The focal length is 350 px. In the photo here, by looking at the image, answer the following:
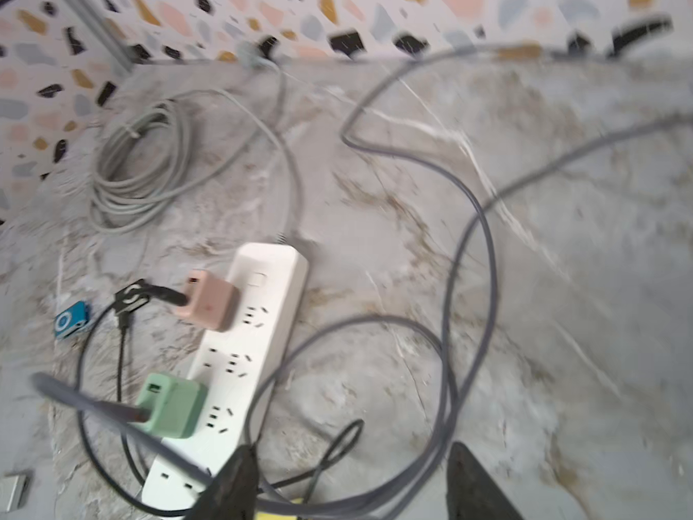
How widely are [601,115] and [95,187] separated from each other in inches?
25.73

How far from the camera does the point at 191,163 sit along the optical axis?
50.9cm

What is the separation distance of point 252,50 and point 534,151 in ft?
1.55

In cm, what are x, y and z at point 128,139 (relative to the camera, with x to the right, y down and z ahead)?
(-35.8, -18.4, 57.6)

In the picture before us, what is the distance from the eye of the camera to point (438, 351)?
0.28 m

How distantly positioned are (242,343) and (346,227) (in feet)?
0.50

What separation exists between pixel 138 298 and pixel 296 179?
22.8 cm

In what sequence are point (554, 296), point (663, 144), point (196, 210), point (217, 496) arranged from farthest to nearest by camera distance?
point (196, 210) → point (663, 144) → point (554, 296) → point (217, 496)

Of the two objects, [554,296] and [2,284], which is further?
[2,284]

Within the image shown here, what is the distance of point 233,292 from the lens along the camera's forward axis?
1.064 feet

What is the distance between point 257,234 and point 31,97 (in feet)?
1.93

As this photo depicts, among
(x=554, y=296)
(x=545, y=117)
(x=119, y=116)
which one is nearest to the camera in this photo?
(x=554, y=296)

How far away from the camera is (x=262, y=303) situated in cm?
32.6

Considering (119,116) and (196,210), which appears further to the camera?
(119,116)

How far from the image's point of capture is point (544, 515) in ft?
0.72

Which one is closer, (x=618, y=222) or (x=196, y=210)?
(x=618, y=222)

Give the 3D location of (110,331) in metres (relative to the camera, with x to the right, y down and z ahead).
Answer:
(-0.279, 0.079, 0.411)

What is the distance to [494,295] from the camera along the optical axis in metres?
0.29

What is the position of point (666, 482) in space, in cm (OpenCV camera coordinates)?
(19.7, 12.8, 20.9)

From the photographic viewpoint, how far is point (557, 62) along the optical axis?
386mm

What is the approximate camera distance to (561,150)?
0.33 m

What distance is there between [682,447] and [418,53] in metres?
0.47

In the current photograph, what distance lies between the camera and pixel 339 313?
329 millimetres
